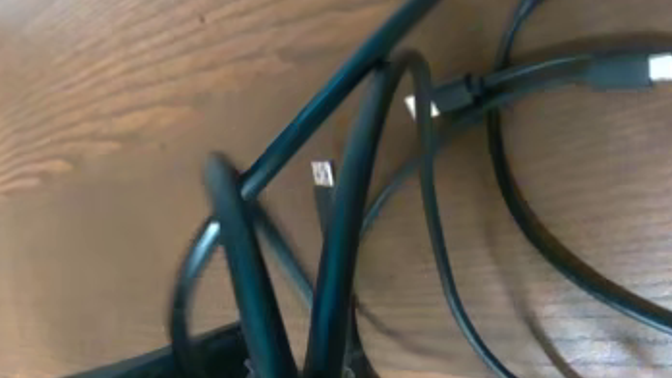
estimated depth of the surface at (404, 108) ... 11.3 inches
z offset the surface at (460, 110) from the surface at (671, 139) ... 1.9 inches
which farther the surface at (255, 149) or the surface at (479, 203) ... the surface at (255, 149)
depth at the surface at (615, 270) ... 9.2 inches
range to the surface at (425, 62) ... 11.0 inches
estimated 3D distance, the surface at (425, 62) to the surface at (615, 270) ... 4.5 inches
